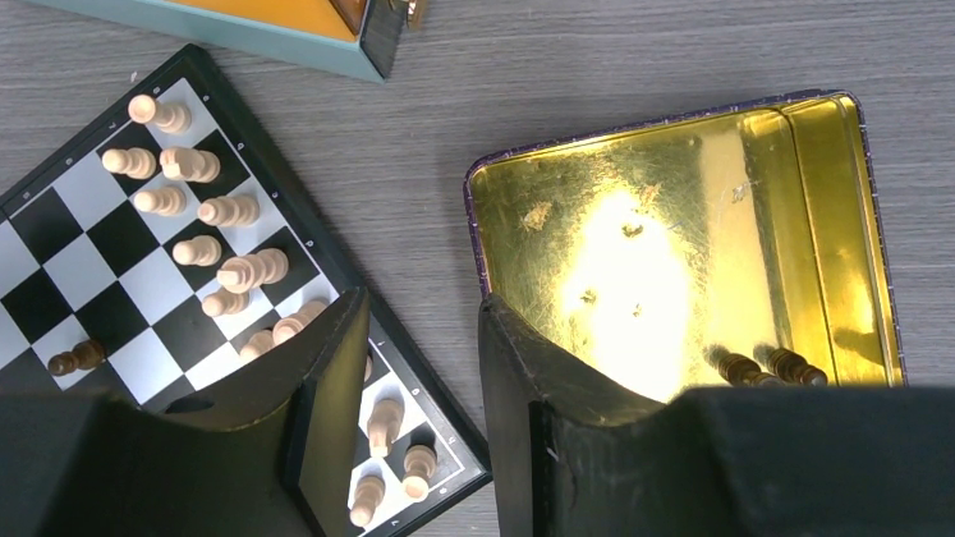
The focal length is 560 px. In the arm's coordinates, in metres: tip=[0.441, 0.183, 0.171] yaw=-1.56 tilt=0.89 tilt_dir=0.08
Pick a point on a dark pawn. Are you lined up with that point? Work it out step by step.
Dark pawn: at (789, 365)
Going straight down, the gripper lands at: (448, 273)
Error right in the image ≈ 0.172 m
Error up in the image ≈ -0.045 m
Image right, in the arm's axes = (cos(yaw), sin(yaw)) = (cos(-1.56), sin(-1.56)) = (0.011, -1.000)
Image up, in the arm's axes = (-sin(yaw), cos(yaw)) = (1.000, 0.011)
Move = error right × image right + error up × image up = 0.172 × (0.011, -1.000) + (-0.045) × (1.000, 0.011) = (-0.043, -0.172) m
New position = tip + move = (0.441, 0.183) + (-0.043, -0.172) = (0.398, 0.011) m
Distance to move = √((-0.043)² + (-0.172)²) = 0.177 m
Lined up (within 0.02 m)? 0.177 ≥ 0.02, so no
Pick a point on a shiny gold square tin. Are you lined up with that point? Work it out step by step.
Shiny gold square tin: at (675, 233)
Going straight down, the gripper lands at: (448, 273)
Error right in the image ≈ 0.119 m
Error up in the image ≈ 0.022 m
Image right, in the arm's axes = (cos(yaw), sin(yaw)) = (cos(-1.56), sin(-1.56)) = (0.011, -1.000)
Image up, in the arm's axes = (-sin(yaw), cos(yaw)) = (1.000, 0.011)
Move = error right × image right + error up × image up = 0.119 × (0.011, -1.000) + 0.022 × (1.000, 0.011) = (0.023, -0.119) m
New position = tip + move = (0.441, 0.183) + (0.023, -0.119) = (0.464, 0.064) m
Distance to move = √(0.023² + (-0.119)²) = 0.121 m
Lined up (within 0.02 m)? 0.121 ≥ 0.02, so no
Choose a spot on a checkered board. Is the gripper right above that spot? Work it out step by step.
Checkered board: at (55, 274)
Going straight down, the gripper lands at: (448, 273)
Error right in the image ≈ -0.216 m
Error up in the image ≈ 0.000 m
Image right, in the arm's axes = (cos(yaw), sin(yaw)) = (cos(-1.56), sin(-1.56)) = (0.011, -1.000)
Image up, in the arm's axes = (-sin(yaw), cos(yaw)) = (1.000, 0.011)
Move = error right × image right + error up × image up = -0.216 × (0.011, -1.000) + 0.000 × (1.000, 0.011) = (-0.002, 0.216) m
New position = tip + move = (0.441, 0.183) + (-0.002, 0.216) = (0.439, 0.399) m
Distance to move = √((-0.002)² + 0.216²) = 0.216 m
Lined up (within 0.02 m)? 0.216 ≥ 0.02, so no
